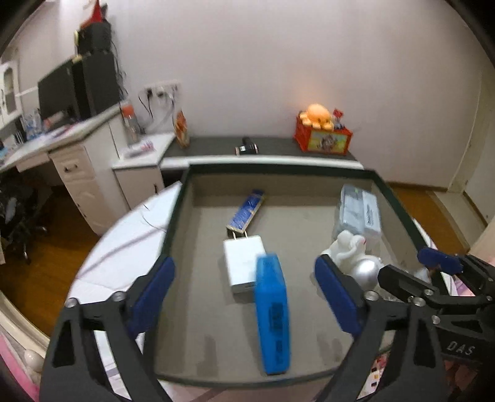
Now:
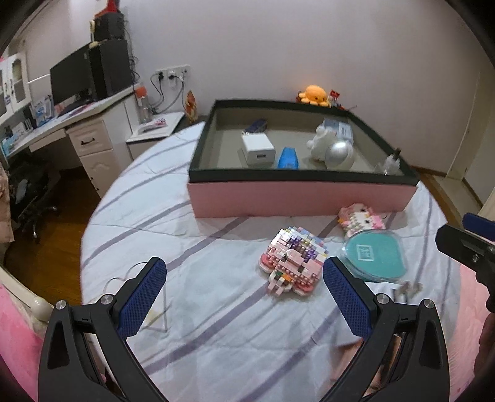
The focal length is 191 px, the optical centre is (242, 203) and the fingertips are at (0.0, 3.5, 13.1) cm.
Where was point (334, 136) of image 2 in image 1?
[363, 246]
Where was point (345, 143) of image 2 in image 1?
[375, 256]
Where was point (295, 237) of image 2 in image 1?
out of view
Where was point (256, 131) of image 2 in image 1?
[246, 229]
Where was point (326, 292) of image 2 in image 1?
out of view
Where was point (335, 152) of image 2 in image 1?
[362, 275]
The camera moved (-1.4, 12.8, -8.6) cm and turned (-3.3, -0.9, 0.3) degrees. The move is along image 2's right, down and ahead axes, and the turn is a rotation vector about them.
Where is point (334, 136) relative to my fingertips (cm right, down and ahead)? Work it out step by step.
In image 1: (363, 246)
Lens distortion: too large to triangulate
Depth by eye ≈ 23.7 cm
Right of the camera ≈ 13.1 cm
Down from the camera ≈ -9.5 cm
From the fingertips = (right, down, depth) - fingertips = (13.1, -9.5, 23.7) - (0.0, 3.5, 13.1) = (13.1, -13.0, 10.6) cm
Between the fingers? no
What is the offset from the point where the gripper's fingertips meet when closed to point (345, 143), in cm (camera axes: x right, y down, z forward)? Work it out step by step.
In image 1: (375, 256)
Lens distortion: too large to triangulate
Depth by eye ≈ 22.4 cm
Right of the camera ≈ 14.0 cm
Down from the camera ≈ -8.2 cm
From the fingertips = (right, down, depth) - fingertips = (14.0, -8.2, 22.4) - (0.0, 3.5, 13.1) = (14.0, -11.7, 9.3) cm
Between the fingers? no
